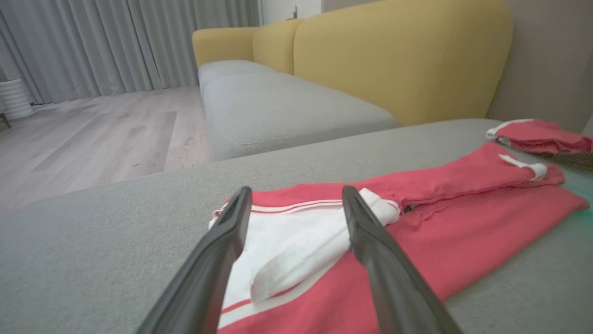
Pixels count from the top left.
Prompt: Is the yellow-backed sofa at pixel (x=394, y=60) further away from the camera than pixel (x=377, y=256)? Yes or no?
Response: Yes.

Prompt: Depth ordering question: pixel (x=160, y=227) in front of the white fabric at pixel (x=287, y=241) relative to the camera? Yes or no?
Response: No.

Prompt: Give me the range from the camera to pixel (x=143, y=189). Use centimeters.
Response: Pixel (x=143, y=189) sits about 32.1 centimeters away.

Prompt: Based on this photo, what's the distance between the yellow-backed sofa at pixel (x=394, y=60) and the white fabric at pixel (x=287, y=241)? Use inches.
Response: 29.9 inches

